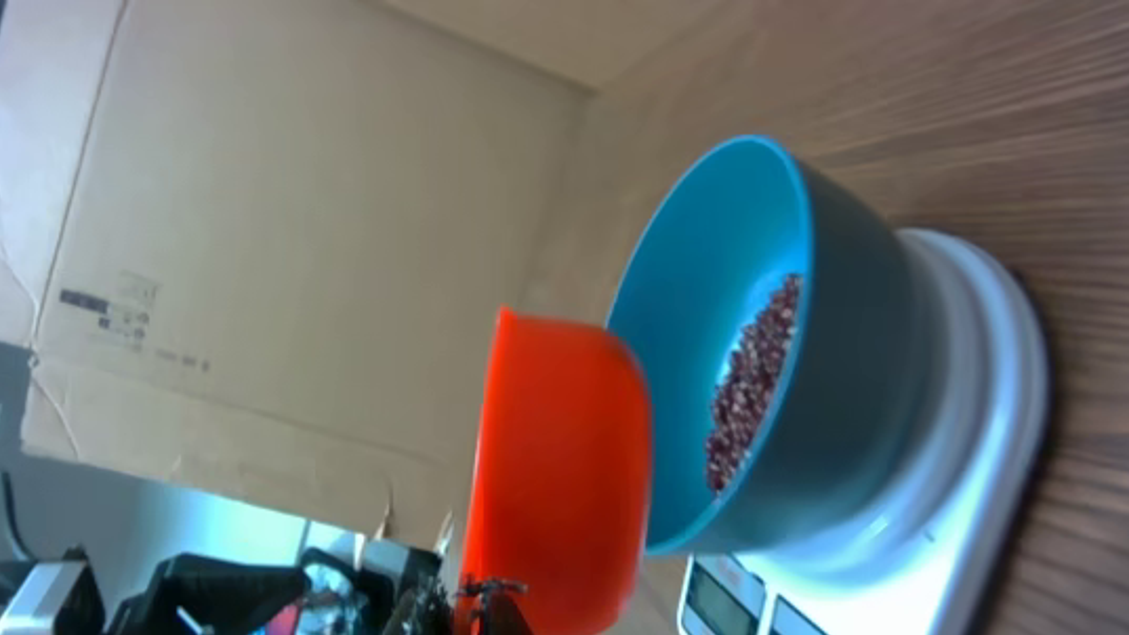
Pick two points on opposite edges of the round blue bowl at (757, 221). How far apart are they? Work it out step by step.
Physical span ≈ 15.1 cm
Edge pixels: (736, 140), (804, 536)
Span in the image = √((804 − 736)² + (536 − 140)²) = 402 px
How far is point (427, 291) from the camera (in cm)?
105.3
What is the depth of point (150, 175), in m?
0.982
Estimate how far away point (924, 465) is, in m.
0.222
